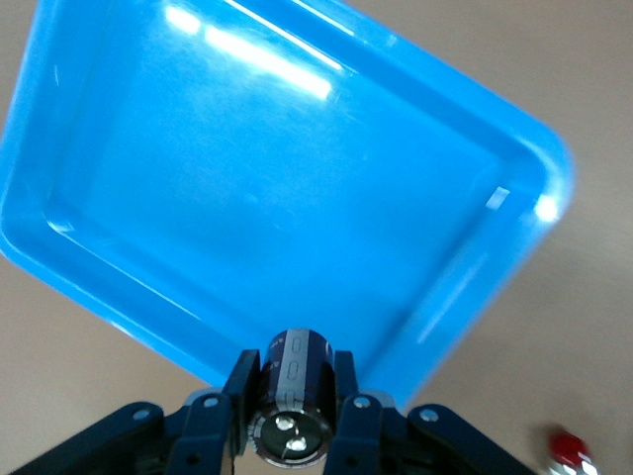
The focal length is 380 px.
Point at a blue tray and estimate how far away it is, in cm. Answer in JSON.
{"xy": [297, 168], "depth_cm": 26.5}
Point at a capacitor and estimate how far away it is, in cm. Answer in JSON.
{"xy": [297, 372], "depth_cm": 14.3}
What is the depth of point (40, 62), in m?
0.24
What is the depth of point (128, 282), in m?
0.30
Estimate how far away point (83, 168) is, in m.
0.29
